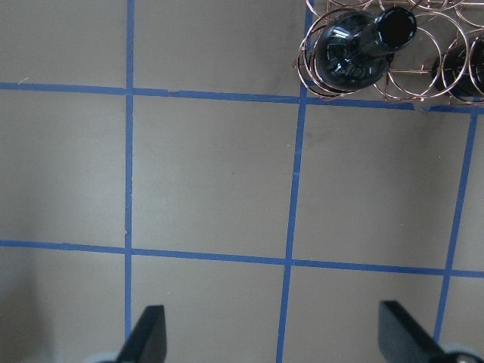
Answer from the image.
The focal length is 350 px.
By how much, and which way, is the bottle at [355, 47] off to the side of the gripper, in mm? A rough figure will do. Don't use digits. right seventy-eight millimetres
Could you estimate how far the bottle at [355, 47] is from the camera, in mm? A rough figure will do. Don't use digits. two hundred eighty-three millimetres
The bottle at [355, 47] relative to the end effector axis, up/down, as seen from the wrist camera, in mm? A rough figure will do. Don't use digits. up one hundred fifty-five millimetres
